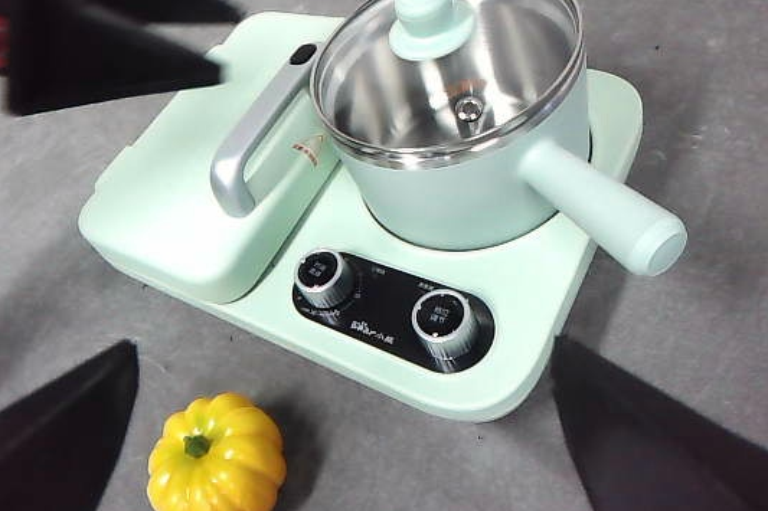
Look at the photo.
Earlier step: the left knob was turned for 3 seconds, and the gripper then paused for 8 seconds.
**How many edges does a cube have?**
12 edges

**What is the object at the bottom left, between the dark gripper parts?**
A small yellow pumpkin

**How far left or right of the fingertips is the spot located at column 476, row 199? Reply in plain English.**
For the spot located at column 476, row 199: 7.1 cm right.

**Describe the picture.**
A mint-green cooking appliance with a lidded pot and two knobs sits on a grey surface near a small yellow pumpkin, with dark gripper fingers at the edges.

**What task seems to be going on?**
Handling items around a cooking appliance

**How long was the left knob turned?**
3 seconds

